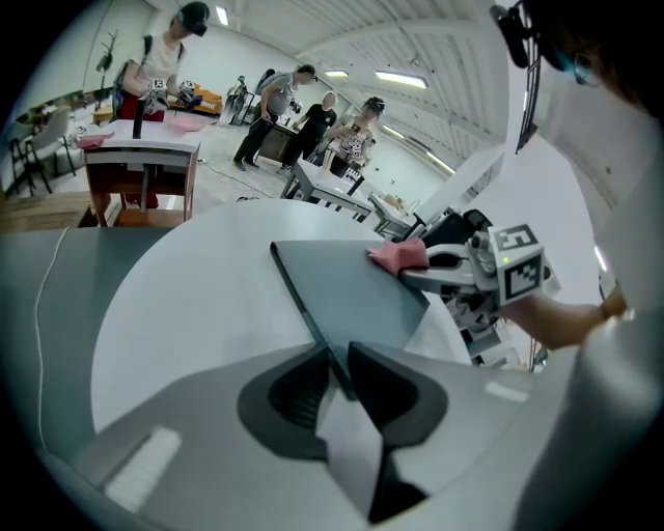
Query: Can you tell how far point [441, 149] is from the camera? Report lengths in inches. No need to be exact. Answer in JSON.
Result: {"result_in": 135}
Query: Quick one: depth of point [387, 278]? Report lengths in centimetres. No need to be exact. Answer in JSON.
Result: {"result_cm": 22}
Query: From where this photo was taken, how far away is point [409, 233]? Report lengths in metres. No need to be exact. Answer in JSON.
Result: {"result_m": 1.46}
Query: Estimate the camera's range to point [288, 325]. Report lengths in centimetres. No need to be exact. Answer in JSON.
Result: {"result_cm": 11}
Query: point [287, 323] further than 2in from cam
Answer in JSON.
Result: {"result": true}
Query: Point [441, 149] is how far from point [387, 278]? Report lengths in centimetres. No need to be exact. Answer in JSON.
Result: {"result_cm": 554}
